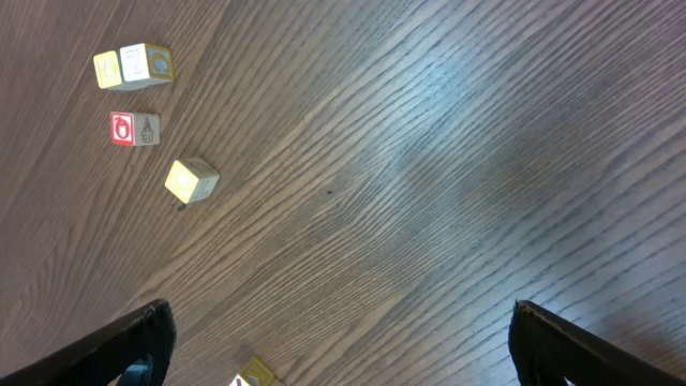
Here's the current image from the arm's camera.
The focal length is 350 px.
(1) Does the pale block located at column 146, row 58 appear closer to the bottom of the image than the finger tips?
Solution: no
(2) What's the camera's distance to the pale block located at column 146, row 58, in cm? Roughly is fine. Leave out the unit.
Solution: 30
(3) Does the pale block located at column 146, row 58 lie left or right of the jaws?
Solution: left
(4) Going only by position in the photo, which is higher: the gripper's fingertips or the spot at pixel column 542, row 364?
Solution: the gripper's fingertips
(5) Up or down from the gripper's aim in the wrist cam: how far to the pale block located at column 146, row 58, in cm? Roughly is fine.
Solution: up by 5
